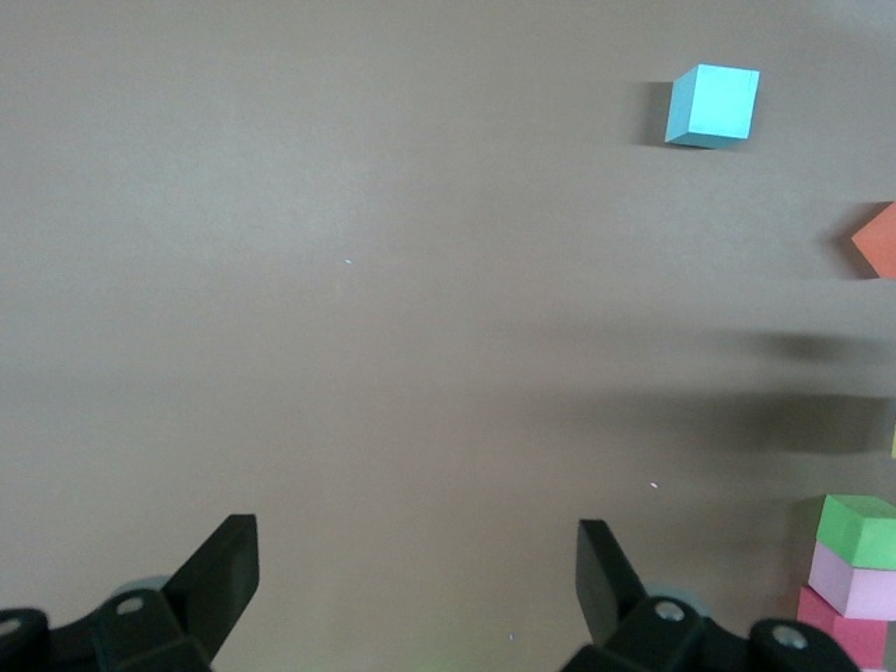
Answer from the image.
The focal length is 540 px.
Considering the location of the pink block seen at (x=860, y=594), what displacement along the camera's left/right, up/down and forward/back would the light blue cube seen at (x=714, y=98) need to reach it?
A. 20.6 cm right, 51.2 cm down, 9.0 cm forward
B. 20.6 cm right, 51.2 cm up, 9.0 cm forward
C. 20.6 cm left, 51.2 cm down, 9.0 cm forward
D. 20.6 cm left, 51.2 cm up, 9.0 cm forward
A. 20.6 cm right, 51.2 cm down, 9.0 cm forward
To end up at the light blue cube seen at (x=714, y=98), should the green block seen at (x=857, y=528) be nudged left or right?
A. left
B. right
A. left
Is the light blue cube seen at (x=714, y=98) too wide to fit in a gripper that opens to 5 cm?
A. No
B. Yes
B. Yes
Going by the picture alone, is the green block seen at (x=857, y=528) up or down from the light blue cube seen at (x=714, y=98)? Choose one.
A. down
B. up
A. down
